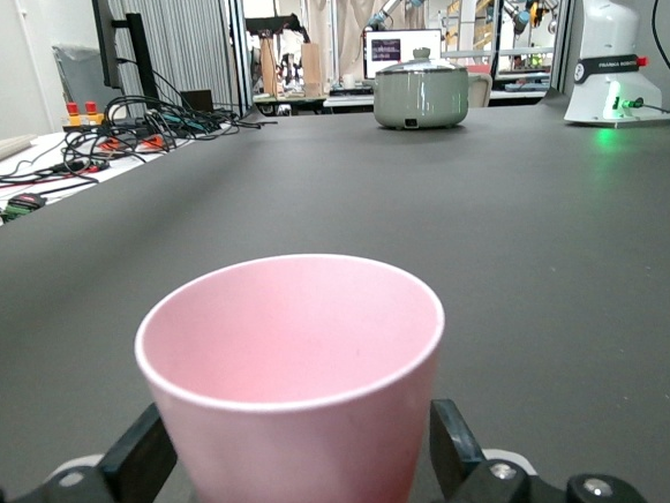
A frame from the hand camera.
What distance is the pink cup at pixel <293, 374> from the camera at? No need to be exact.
0.15 meters
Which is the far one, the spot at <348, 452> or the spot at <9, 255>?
the spot at <9, 255>
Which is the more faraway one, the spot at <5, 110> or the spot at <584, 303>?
the spot at <5, 110>
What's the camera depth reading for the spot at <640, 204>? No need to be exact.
0.46 meters
